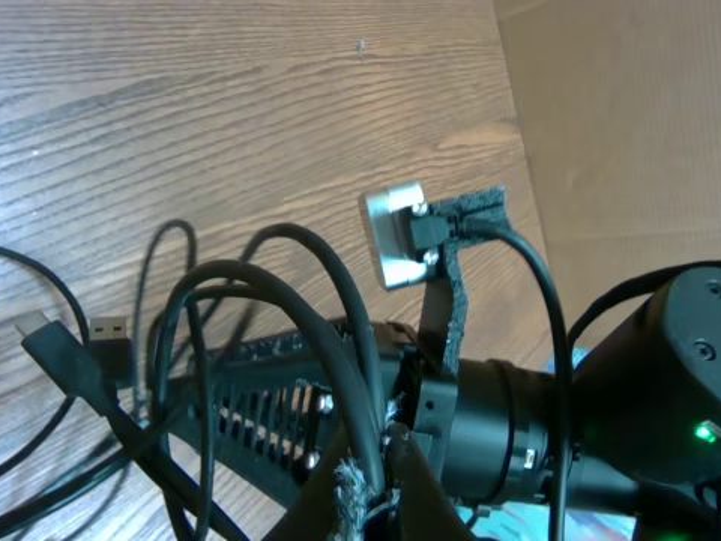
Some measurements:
### Of the point at column 664, row 457 and the point at column 717, row 123, which has the smaller depth? Reply in plain English.
In this photo, of the point at column 664, row 457 and the point at column 717, row 123, the one closer to the camera is the point at column 664, row 457.

### depth check: the point at column 211, row 120 vs the point at column 527, row 343, which is farther
Reply in plain English.
In terms of distance to the camera, between the point at column 211, row 120 and the point at column 527, row 343 the larger belongs to the point at column 527, row 343.

### I wonder if the point at column 401, row 295 is further away from the camera than the point at column 485, row 383. Reply YES or NO.
YES

### What's the range from the camera to the point at column 672, row 299? Reply in plain English.
Looking through the camera, the point at column 672, row 299 is about 149 millimeters away.

### Roughly how far is the point at column 211, row 120 from the point at column 664, row 457 in the actual scene? Reply in plain English.
In the real scene, the point at column 211, row 120 and the point at column 664, row 457 are separated by 387 millimeters, point to point.

### Distance, the point at column 485, row 383 to the point at column 401, row 295? Reply in plain English.
The straight-line distance between the point at column 485, row 383 and the point at column 401, row 295 is 381 millimeters.

